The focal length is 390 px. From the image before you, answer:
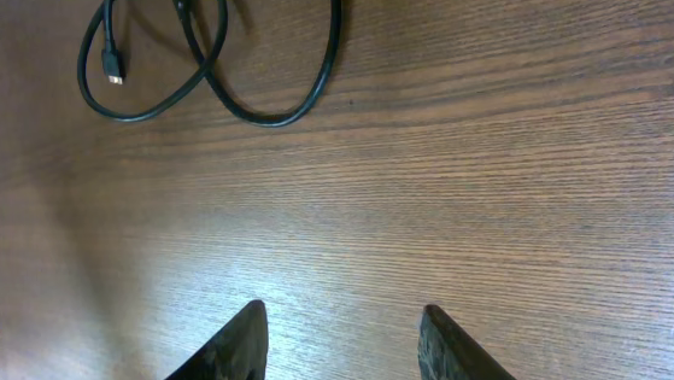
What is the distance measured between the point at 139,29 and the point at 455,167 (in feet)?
0.869

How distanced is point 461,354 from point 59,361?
614mm

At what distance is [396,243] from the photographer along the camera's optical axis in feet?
0.735

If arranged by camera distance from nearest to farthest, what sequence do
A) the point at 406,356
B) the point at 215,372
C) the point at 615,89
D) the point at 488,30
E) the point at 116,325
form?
the point at 215,372 → the point at 615,89 → the point at 488,30 → the point at 406,356 → the point at 116,325

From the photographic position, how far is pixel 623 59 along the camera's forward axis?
153mm

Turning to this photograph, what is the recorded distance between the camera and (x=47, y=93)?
1.299 ft

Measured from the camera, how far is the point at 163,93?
0.303m

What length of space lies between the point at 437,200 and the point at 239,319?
0.146 metres

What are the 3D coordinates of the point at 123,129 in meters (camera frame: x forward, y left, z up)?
(0.340, 0.184, 0.052)

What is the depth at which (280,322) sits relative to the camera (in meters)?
0.287

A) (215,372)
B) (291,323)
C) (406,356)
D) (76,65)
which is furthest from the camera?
(76,65)

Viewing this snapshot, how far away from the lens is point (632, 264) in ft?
0.545

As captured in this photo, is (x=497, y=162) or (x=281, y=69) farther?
(x=281, y=69)

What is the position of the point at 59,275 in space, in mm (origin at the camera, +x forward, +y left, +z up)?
(462, 322, -100)

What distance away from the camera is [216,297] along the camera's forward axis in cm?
31.9

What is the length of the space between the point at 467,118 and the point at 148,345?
370mm

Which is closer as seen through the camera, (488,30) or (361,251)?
(488,30)

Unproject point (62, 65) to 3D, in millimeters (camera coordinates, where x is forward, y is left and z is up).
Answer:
(373, 261, 118)

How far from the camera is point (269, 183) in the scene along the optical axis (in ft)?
0.869

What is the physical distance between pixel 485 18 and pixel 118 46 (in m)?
0.290

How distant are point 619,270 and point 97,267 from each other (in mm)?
448

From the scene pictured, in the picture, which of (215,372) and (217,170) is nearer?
(215,372)

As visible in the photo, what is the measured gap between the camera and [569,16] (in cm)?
15.9
